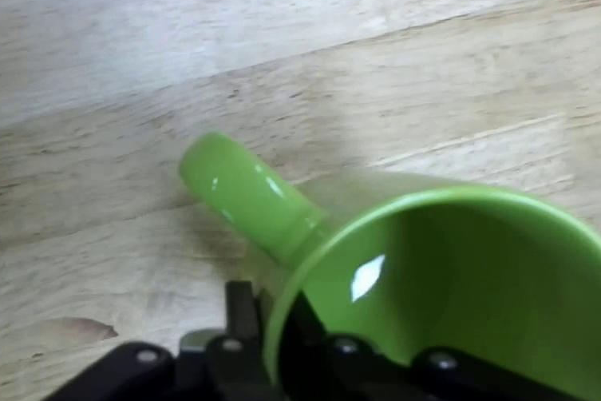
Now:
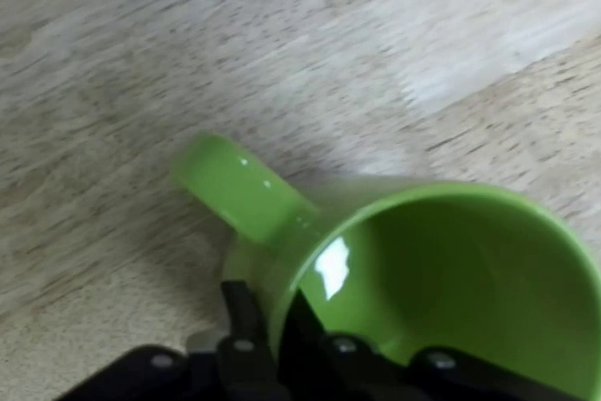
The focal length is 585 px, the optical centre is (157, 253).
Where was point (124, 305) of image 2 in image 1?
out of view
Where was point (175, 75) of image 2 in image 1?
out of view
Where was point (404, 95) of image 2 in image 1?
out of view
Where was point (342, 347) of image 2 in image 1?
on the gripper
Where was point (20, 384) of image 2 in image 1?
out of view
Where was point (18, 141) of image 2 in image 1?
out of view
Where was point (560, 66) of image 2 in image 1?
out of view
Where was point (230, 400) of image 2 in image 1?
on the gripper
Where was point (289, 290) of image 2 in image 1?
on the gripper
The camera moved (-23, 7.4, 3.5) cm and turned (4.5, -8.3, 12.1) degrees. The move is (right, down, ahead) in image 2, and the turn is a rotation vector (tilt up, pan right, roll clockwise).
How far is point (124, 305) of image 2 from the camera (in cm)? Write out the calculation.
In image 1: out of view, so can't triangulate
Estimated depth ≈ 24.7 cm
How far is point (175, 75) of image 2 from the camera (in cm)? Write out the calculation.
In image 1: out of view, so can't triangulate
Estimated depth ≈ 23.7 cm
